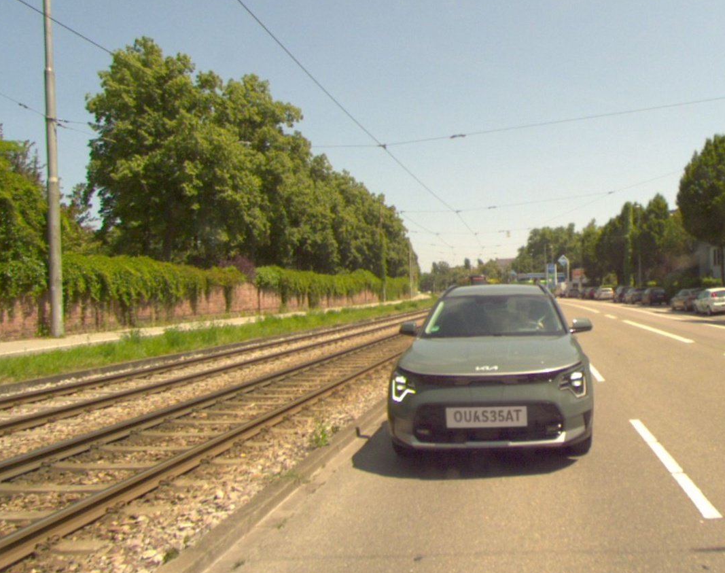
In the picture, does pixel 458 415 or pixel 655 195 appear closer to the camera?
pixel 458 415

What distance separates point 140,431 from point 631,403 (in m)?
6.17

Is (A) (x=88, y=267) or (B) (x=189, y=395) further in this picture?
(A) (x=88, y=267)

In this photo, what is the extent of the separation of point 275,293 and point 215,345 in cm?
2265

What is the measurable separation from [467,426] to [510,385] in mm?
474

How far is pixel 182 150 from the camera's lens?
37.4m

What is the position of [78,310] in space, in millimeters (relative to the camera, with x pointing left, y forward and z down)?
(8910, 23921, 833)

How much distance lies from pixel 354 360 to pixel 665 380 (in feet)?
26.9

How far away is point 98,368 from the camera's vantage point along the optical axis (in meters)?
14.1

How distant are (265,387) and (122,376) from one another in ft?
14.0

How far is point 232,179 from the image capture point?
37368 mm

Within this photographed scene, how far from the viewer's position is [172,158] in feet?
131

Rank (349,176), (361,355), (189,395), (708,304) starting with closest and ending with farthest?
(189,395) < (361,355) < (708,304) < (349,176)

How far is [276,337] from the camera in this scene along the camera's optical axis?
2222 centimetres

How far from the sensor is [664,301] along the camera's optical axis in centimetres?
4626

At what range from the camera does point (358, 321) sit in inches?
1217

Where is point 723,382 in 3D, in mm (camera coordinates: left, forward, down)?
(-5777, 8799, 1553)

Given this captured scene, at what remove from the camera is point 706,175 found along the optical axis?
41177 mm

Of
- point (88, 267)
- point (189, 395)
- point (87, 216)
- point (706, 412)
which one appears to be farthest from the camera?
point (87, 216)

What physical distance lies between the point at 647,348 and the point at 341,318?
18.3 m

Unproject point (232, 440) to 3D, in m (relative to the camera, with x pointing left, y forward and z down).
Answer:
(1.41, 8.04, 1.85)

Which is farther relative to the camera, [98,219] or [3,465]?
[98,219]

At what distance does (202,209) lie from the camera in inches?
1541
